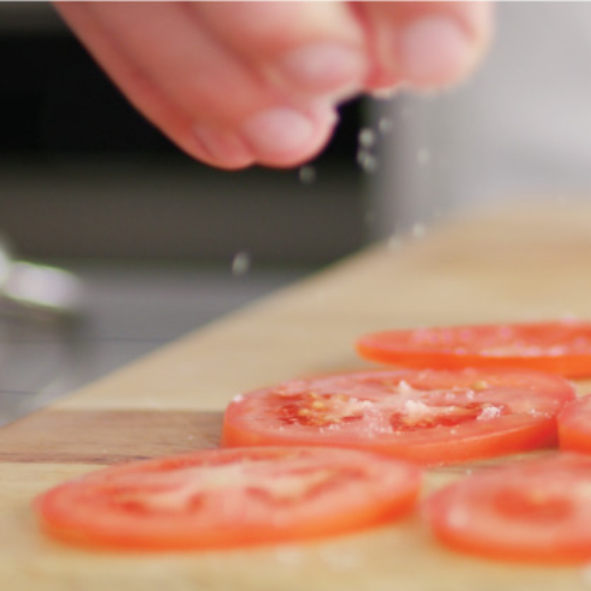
the red tomato slice at [228, 498] z-depth - 312 mm
pixel [470, 422] camera range - 361 mm
pixel [108, 484] camera distance - 327 mm
distance from pixel [226, 475] to the red tomato slice at [228, 498] - 10 mm
pixel [226, 475] z distance from camera - 321 mm
depth of pixel [245, 79] - 298 mm
spatial distance pixel [470, 422] to pixel [108, 484] - 72 mm
